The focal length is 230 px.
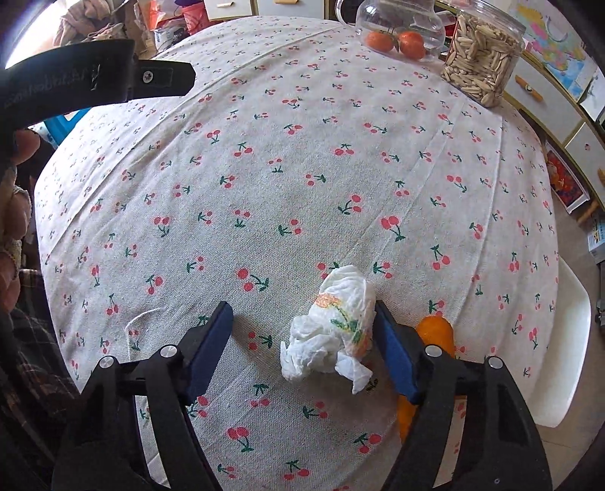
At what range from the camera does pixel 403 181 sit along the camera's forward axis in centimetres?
14.9

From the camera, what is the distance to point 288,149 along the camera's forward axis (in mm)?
162

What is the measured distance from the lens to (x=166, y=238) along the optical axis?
0.456 ft

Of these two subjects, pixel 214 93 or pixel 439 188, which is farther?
pixel 214 93

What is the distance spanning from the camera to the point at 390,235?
0.135m

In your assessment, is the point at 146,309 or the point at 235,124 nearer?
the point at 146,309

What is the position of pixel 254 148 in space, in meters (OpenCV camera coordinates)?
(-0.037, -0.075, 0.165)

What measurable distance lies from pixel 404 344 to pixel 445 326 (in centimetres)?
3.7

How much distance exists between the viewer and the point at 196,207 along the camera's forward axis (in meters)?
0.147

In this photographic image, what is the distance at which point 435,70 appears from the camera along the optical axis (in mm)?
220

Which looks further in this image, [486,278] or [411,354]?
[486,278]

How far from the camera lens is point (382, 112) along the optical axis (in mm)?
178

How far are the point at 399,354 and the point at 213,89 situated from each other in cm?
27.9

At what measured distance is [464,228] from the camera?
0.134 m

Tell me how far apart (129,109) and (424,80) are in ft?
1.289

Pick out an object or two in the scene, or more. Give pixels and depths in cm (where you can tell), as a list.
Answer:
- orange peel (437, 336): 9.4 cm
- crumpled white tissue (334, 326): 8.9 cm
- cherry-print tablecloth (264, 169): 15.6 cm
- white chair (563, 359)

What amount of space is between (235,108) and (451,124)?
0.699ft

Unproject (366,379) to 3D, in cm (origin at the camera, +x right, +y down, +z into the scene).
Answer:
(2.4, 5.0, 7.6)
